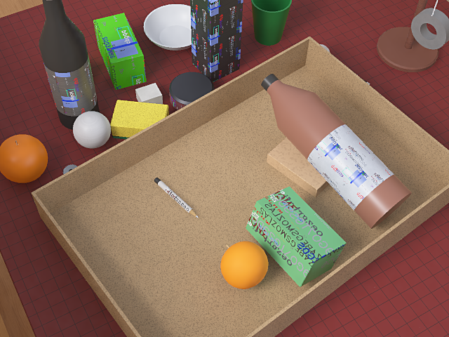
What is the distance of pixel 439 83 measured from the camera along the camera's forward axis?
1324 millimetres

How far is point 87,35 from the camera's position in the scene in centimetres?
138.8

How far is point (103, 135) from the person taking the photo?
117.6 centimetres

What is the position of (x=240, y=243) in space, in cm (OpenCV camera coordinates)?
(2.5, 11.4, 102.4)

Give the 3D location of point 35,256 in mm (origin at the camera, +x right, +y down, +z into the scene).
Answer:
(-306, 143, 1082)

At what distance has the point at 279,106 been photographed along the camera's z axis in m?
1.133

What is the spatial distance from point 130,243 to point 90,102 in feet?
0.913

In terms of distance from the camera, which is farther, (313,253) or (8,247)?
(8,247)

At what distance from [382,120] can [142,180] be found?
0.451 metres

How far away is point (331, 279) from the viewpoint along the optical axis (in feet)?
3.272

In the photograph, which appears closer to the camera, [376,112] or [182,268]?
[182,268]

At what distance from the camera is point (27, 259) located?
42.46 inches

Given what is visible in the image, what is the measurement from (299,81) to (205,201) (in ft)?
1.111

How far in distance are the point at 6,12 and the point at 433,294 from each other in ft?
7.330

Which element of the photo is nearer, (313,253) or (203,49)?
(313,253)

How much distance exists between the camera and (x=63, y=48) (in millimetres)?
1081

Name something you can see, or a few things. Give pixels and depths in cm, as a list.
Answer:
- ball (91,129): 116.4 cm
- pen (175,196): 114.1 cm

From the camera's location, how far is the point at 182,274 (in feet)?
3.493
